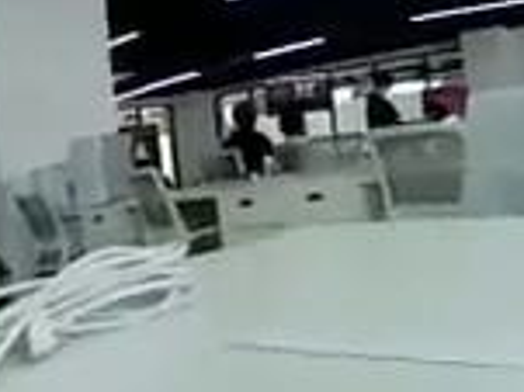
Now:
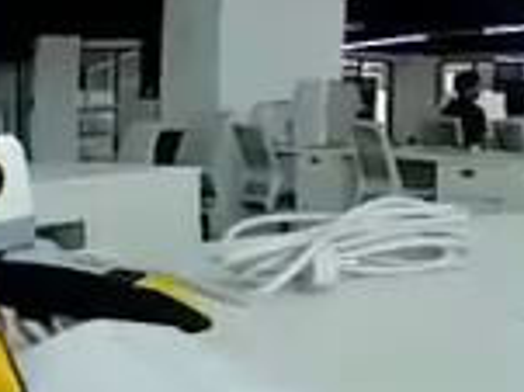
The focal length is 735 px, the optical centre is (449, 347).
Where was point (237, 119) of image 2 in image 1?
[18, 191]
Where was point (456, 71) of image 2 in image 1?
[233, 101]
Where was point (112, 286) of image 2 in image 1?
out of view
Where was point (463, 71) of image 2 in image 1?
[239, 100]
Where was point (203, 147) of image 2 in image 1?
out of view
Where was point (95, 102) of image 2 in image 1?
out of view
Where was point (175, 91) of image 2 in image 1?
out of view
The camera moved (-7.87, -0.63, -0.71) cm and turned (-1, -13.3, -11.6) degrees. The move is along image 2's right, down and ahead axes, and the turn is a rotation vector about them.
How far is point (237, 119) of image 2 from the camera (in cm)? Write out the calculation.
Same point in image 1: (18, 191)
Lens distortion: too large to triangulate
Depth: about 456.8 cm
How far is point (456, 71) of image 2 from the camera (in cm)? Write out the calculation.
Same point in image 1: (233, 101)
Lens distortion: too large to triangulate
Depth: about 527.3 cm
